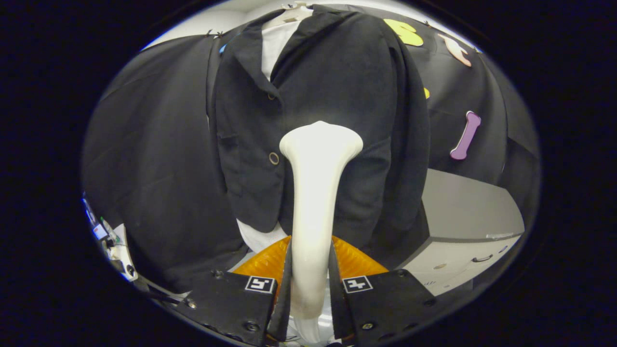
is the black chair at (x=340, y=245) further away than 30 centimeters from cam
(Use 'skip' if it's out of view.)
skip
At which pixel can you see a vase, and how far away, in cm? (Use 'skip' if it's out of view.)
skip
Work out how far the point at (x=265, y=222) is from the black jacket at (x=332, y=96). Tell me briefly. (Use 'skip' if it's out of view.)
Straight line: 28.9 centimeters.
